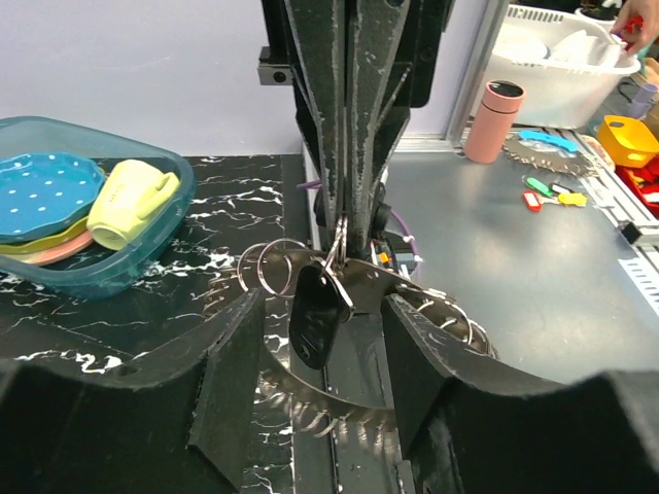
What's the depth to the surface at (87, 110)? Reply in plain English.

Looks like 27.1 inches.

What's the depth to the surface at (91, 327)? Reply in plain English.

Looks like 18.9 inches.

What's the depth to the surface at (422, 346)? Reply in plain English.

Looks like 3.7 inches.

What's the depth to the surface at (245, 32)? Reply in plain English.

Looks like 24.5 inches.

